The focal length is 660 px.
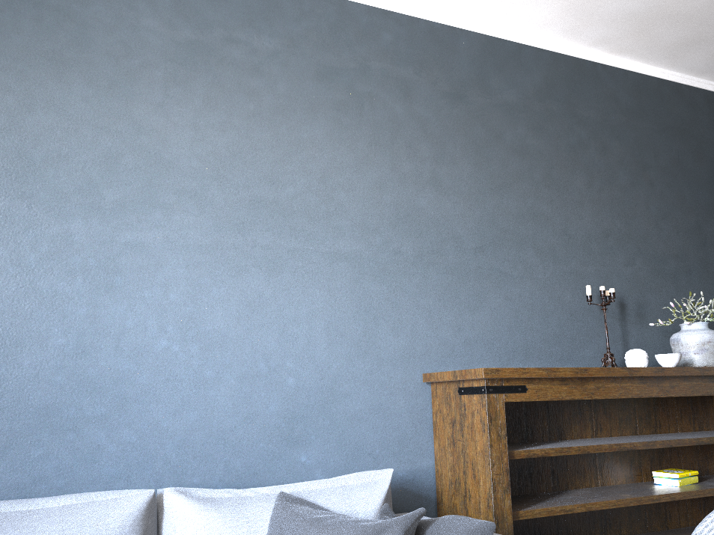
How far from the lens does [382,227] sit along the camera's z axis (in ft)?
9.97

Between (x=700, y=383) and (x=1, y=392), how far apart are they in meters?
2.97

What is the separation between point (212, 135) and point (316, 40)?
72 cm

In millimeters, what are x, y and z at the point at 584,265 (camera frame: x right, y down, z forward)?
(1202, -11, 3533)

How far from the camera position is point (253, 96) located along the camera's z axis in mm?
2884

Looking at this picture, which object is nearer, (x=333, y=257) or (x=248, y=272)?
(x=248, y=272)

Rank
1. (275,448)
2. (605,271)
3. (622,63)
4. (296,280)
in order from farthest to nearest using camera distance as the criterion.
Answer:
(622,63)
(605,271)
(296,280)
(275,448)

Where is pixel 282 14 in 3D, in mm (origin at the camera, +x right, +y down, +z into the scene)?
(-338, -1147, 3026)

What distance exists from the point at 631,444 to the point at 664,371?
0.36 meters

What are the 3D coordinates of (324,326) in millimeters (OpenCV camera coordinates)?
(-139, 252, 2819)

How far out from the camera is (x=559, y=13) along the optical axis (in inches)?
137

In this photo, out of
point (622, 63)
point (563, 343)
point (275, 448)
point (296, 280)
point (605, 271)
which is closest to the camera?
point (275, 448)

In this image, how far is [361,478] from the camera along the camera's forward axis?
2.49 m

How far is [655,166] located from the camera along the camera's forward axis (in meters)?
3.93

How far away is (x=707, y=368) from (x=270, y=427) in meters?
2.04

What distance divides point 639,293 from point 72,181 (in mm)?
2918

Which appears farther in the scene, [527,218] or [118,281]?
[527,218]

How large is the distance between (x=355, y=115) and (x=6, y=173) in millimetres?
1490

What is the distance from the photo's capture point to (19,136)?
244 centimetres

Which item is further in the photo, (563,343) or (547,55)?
(547,55)

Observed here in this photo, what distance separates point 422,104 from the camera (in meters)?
3.27

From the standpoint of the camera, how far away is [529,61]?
12.0 feet

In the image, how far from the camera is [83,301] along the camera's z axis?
242 cm
